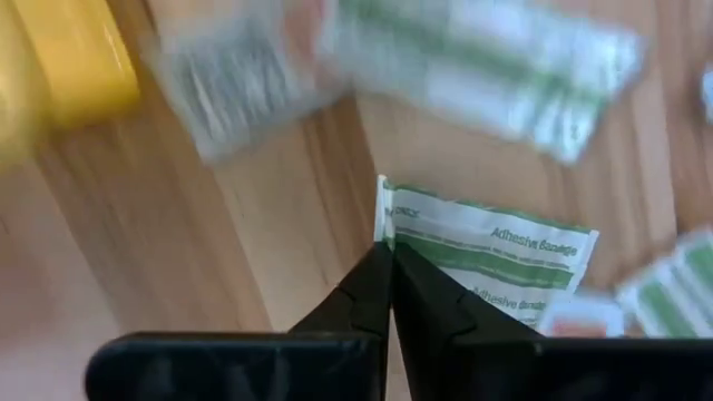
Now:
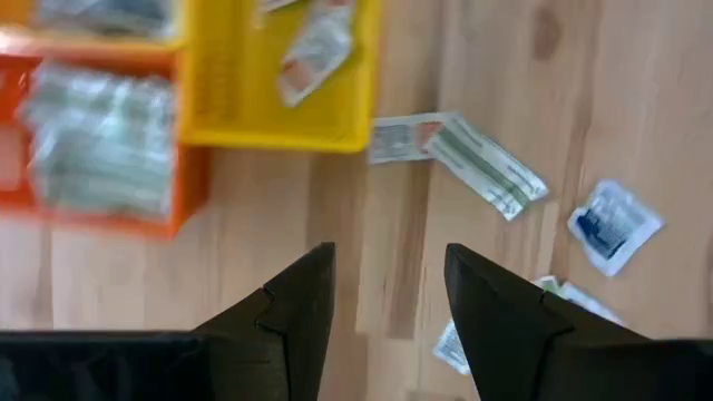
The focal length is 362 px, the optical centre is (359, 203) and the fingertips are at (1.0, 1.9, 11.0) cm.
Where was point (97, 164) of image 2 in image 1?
out of view
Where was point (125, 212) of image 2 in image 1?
out of view
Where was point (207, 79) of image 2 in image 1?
out of view
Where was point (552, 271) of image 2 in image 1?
[678, 218]
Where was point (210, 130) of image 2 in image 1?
out of view
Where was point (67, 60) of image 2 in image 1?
out of view
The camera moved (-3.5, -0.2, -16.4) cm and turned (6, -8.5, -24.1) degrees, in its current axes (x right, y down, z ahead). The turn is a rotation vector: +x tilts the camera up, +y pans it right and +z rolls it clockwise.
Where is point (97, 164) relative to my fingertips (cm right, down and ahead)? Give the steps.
Match in image 1: out of view, so can't triangulate
Depth by eye: about 23.5 cm
Right of the camera: about -17.2 cm
Down from the camera: about -2.6 cm
From the fingertips = (right, down, depth) - fingertips = (-17.2, -2.6, 23.5) - (1.0, 1.9, 11.0) = (-18.2, -4.5, 12.5) cm
Between the fingers? no
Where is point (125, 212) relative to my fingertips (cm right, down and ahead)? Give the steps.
Match in image 1: out of view, so can't triangulate
Depth by eye: about 24.3 cm
Right of the camera: about -15.9 cm
Down from the camera: about 0.6 cm
From the fingertips = (right, down, depth) - fingertips = (-15.9, 0.6, 24.3) - (1.0, 1.9, 11.0) = (-16.9, -1.3, 13.3) cm
Between the fingers? no
